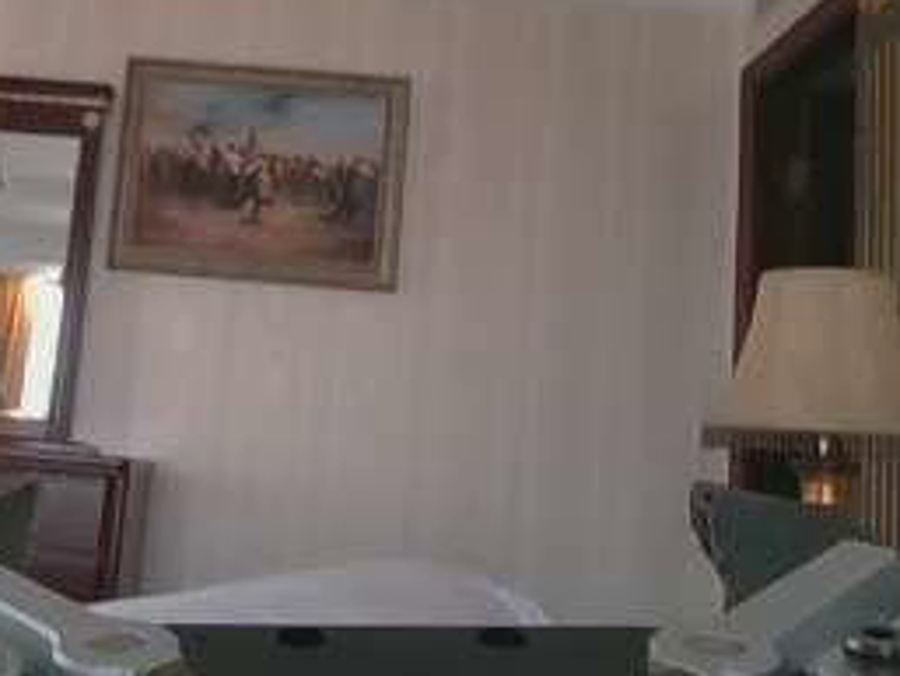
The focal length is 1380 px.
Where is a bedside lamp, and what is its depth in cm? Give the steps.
Position in the image: (828, 373)
Edge pixels: (763, 274), (846, 490)
Apparent span = √((846 - 763)² + (490 - 274)²) = 231 px
True span ≈ 40.3 cm
Distance = focal length · true span / apparent span = 1380 · 40.3 / 231 = 240.8 cm
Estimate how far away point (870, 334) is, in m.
2.372
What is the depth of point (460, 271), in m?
3.777
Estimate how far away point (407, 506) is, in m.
3.650
